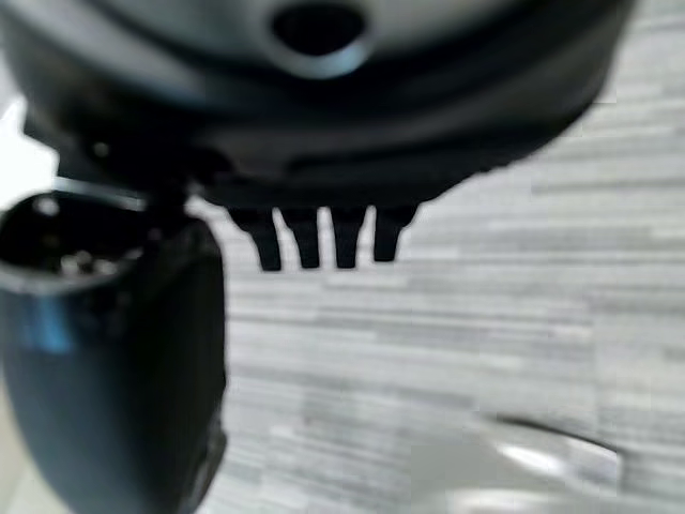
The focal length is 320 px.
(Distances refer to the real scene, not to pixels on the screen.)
Q: How far is pixel (253,159) away from pixel (56,54)?
A: 3.5 cm.
Q: Length of the straight line joining pixel (429,180) and pixel (120,338)?
A: 7.0 cm.
Q: So how far away from us is pixel (252,177) in this picture?
A: 6.5 cm.
Q: So how far away from us is pixel (120,338) in this picture?
A: 6.2 cm.
Q: Pixel (429,180) is how far from the camera?
A: 7.1 cm.
Q: What distance is there between pixel (108,356) and pixel (252,177)?
A: 4.4 cm.
Q: What's the distance to pixel (145,492) from the camera position?
A: 7.7 cm.
